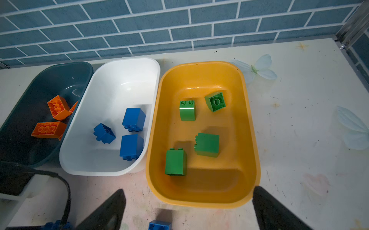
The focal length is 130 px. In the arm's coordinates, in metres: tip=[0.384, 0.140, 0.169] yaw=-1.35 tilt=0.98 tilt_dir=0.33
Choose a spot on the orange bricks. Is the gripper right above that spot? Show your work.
Orange bricks: at (58, 107)
Going straight down, the gripper lands at: (199, 195)
Gap right in the picture ≈ -0.352 m
Gap up in the picture ≈ 0.188 m
Picture right, in the arm's axes = (cos(yaw), sin(yaw)) = (cos(-1.35), sin(-1.35)) = (0.219, -0.976)
Picture up, in the arm's axes = (-sin(yaw), cos(yaw)) = (0.976, 0.219)
Move = gap right × picture right + gap up × picture up = -0.352 × (0.219, -0.976) + 0.188 × (0.976, 0.219) = (0.106, 0.385) m
Target = tip + move = (0.384, 0.140) + (0.106, 0.385) = (0.490, 0.525) m
Length of the move = √(0.106² + 0.385²) = 0.399 m
Lined up (within 0.02 m)? 0.399 ≥ 0.02, so no
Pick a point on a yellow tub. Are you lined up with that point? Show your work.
Yellow tub: at (250, 139)
Going straight down, the gripper lands at: (199, 195)
Gap right in the picture ≈ 0.084 m
Gap up in the picture ≈ 0.070 m
Picture right, in the arm's axes = (cos(yaw), sin(yaw)) = (cos(-1.35), sin(-1.35)) = (0.219, -0.976)
Picture up, in the arm's axes = (-sin(yaw), cos(yaw)) = (0.976, 0.219)
Move = gap right × picture right + gap up × picture up = 0.084 × (0.219, -0.976) + 0.070 × (0.976, 0.219) = (0.087, -0.067) m
Target = tip + move = (0.384, 0.140) + (0.087, -0.067) = (0.471, 0.073) m
Length of the move = √(0.087² + (-0.067)²) = 0.110 m
Lined up (within 0.02 m)? 0.110 ≥ 0.02, so no
